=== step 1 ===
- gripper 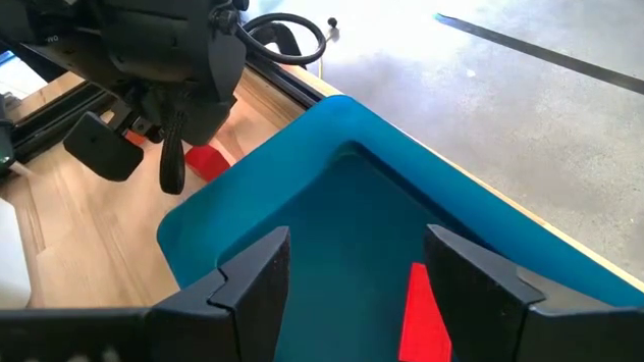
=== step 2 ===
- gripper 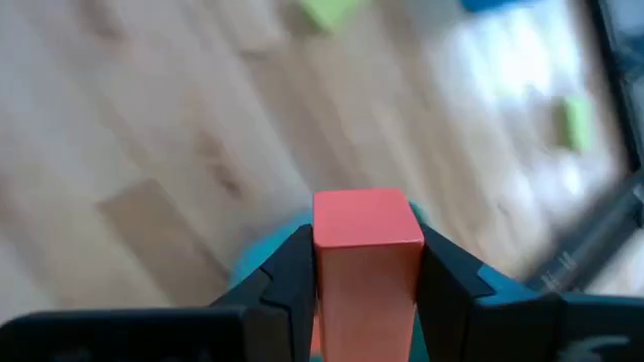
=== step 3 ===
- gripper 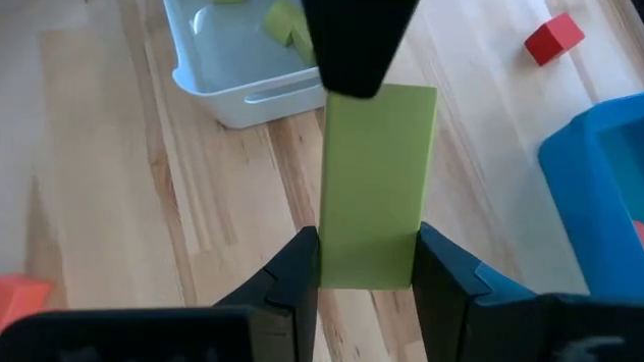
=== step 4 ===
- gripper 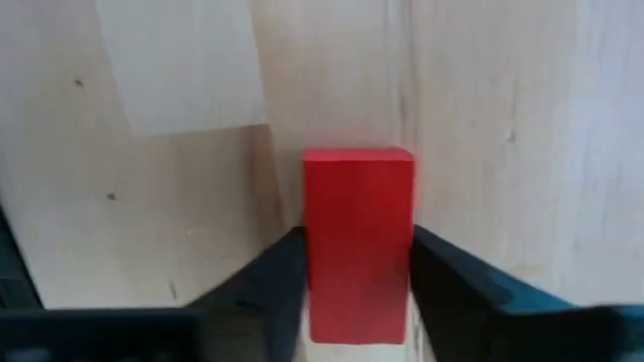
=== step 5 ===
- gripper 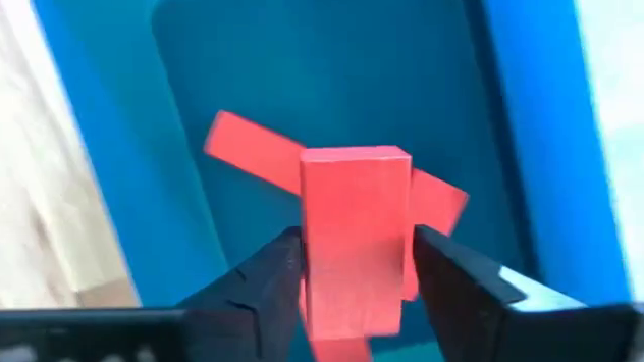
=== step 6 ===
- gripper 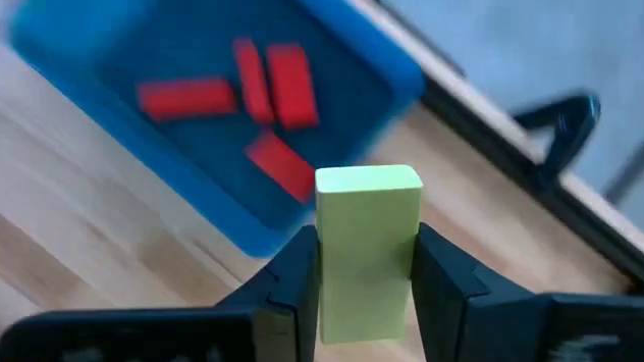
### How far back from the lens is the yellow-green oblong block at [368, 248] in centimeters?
9 cm

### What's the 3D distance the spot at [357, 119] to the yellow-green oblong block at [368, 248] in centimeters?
22 cm

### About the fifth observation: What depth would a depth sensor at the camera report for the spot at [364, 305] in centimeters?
10 cm

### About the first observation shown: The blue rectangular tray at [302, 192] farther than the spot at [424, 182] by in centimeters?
5 cm

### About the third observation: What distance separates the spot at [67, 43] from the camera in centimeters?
30 cm

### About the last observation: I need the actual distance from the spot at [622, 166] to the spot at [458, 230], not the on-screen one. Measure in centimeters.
17 cm

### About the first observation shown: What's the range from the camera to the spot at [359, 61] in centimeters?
178 cm

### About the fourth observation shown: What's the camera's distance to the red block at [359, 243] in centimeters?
9 cm

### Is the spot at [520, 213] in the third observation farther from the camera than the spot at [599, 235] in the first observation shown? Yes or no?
no

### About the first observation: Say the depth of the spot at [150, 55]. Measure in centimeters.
21 cm

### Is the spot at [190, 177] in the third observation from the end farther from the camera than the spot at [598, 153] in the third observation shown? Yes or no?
no

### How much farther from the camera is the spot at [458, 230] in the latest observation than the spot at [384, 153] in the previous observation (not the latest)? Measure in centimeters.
21 cm

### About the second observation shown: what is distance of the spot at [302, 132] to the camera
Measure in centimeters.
27 cm

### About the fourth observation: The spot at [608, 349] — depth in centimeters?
4 cm

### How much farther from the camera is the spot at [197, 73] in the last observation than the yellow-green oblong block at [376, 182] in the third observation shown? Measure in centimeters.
21 cm

